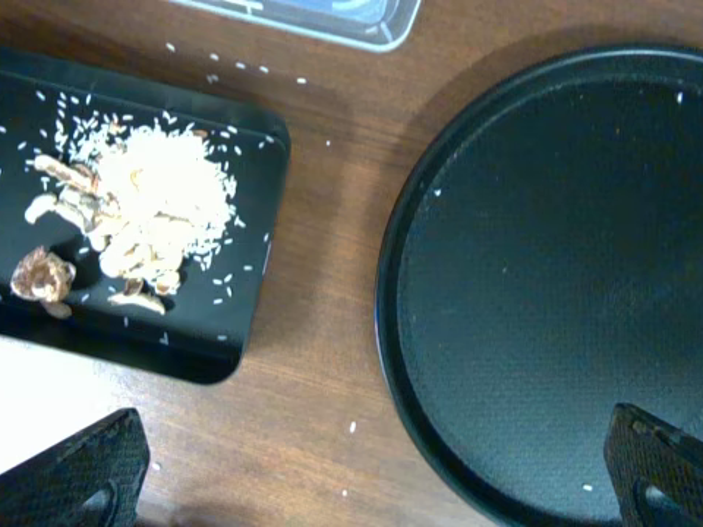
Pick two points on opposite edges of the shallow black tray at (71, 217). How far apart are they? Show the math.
Real size ≈ 19.5 cm
Endpoints: (41, 343), (107, 71)
Size in the image = √((107 − 41)² + (343 − 71)²) = 280 px
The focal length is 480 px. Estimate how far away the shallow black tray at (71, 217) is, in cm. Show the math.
Depth = focal length × real size ÷ size in the image = 480 × 19.5 ÷ 280 = 33.4 cm
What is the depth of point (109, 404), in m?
0.36
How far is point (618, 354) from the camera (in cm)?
35.0
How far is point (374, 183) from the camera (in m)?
0.35
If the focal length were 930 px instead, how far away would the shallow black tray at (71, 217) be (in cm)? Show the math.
Depth = focal length × real size ÷ size in the image = 930 × 19.5 ÷ 280 = 64.8 cm
